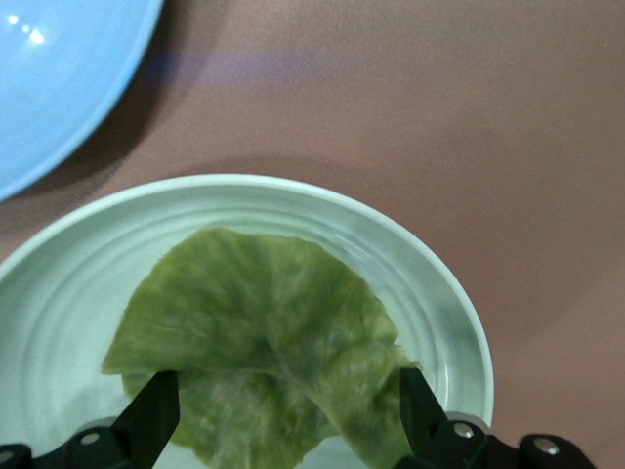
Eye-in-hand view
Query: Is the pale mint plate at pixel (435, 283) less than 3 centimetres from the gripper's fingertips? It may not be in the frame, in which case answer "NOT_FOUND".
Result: no
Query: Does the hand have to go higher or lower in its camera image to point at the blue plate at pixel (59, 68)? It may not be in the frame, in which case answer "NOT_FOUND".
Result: up
